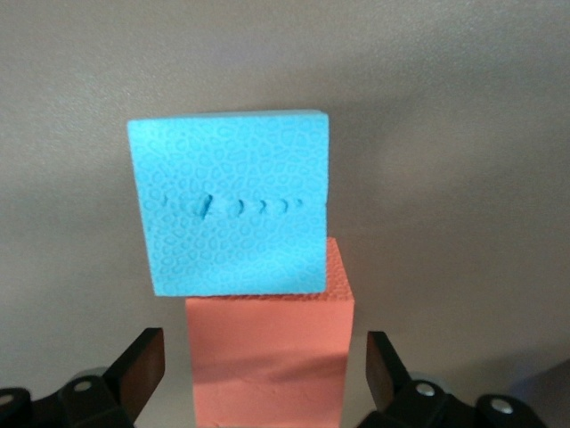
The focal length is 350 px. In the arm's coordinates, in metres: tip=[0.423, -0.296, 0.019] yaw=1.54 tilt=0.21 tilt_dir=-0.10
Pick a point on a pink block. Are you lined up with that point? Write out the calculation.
Pink block: at (270, 354)
Spot straight below the gripper: (266, 348)
Error right in the picture ≈ 0.004 m
Error up in the picture ≈ 0.021 m
Picture right, in the arm's axes = (cos(yaw), sin(yaw)) = (cos(1.54), sin(1.54)) = (0.031, 1.000)
Picture up, in the arm's axes = (-sin(yaw), cos(yaw)) = (-1.000, 0.031)
Move = error right × picture right + error up × picture up = 0.004 × (0.031, 1.000) + 0.021 × (-1.000, 0.031) = (-0.021, 0.005) m
New position = tip + move = (0.423, -0.296) + (-0.021, 0.005) = (0.402, -0.291) m
Length of the move = √((-0.021)² + 0.005²) = 0.022 m
Lined up (within 0.02 m)? 0.022 ≥ 0.02, so no
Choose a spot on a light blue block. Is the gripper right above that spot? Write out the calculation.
Light blue block: at (232, 185)
Spot straight below the gripper: (266, 348)
Error right in the picture ≈ -0.005 m
Error up in the picture ≈ 0.087 m
Picture right, in the arm's axes = (cos(yaw), sin(yaw)) = (cos(1.54), sin(1.54)) = (0.031, 1.000)
Picture up, in the arm's axes = (-sin(yaw), cos(yaw)) = (-1.000, 0.031)
Move = error right × picture right + error up × picture up = -0.005 × (0.031, 1.000) + 0.087 × (-1.000, 0.031) = (-0.087, -0.002) m
New position = tip + move = (0.423, -0.296) + (-0.087, -0.002) = (0.336, -0.298) m
Length of the move = √((-0.087)² + (-0.002)²) = 0.087 m
Lined up (within 0.02 m)? 0.087 ≥ 0.02, so no
